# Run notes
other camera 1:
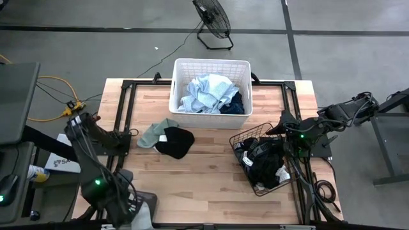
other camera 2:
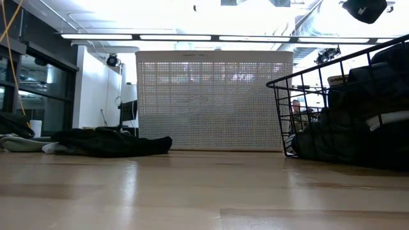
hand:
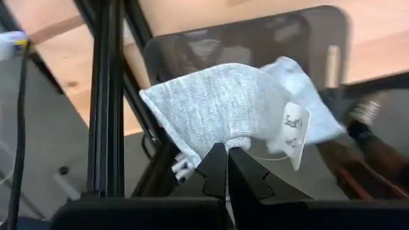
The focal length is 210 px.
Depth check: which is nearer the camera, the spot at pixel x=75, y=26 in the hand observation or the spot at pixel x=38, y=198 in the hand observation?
the spot at pixel x=75, y=26 in the hand observation

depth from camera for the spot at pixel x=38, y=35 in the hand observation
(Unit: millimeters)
312 mm

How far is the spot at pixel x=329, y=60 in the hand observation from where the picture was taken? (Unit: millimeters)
277 mm

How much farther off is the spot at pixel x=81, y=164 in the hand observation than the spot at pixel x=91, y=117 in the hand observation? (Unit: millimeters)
1566 mm

